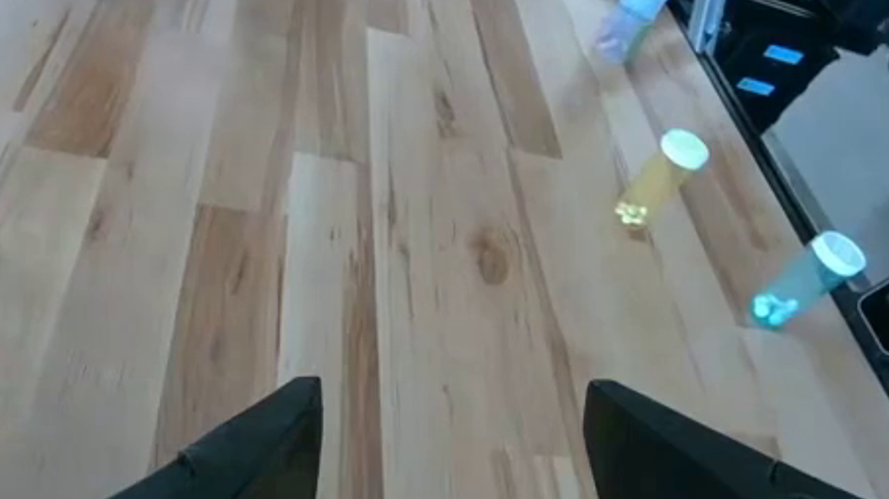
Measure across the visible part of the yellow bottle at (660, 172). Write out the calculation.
Physical span ~ 6.4 cm
Endpoints: (618, 216), (696, 137)
Span in pixels = sqrt((696 - 618)**2 + (216 - 137)**2) = 111 px
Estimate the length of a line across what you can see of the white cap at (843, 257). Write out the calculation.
Physical span ~ 2.7 cm
Endpoints: (820, 235), (858, 272)
Span in pixels = sqrt((858 - 820)**2 + (272 - 235)**2) = 53 px
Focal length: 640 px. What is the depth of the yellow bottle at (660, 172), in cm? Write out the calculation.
Depth = focal length * physical span / span in pixels = 640 * 6.4 / 111 = 36.9 cm
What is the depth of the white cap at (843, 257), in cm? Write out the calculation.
Depth = focal length * physical span / span in pixels = 640 * 2.7 / 53 = 32.6 cm
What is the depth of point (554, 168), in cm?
41.5
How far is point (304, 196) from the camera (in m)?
0.33
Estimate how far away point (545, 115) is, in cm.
45.0
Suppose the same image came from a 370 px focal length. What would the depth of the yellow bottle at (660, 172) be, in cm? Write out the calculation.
Depth = focal length * physical span / span in pixels = 370 * 6.4 / 111 = 21.3 cm
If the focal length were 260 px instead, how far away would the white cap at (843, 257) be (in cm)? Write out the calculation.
Depth = focal length * physical span / span in pixels = 260 * 2.7 / 53 = 13.2 cm
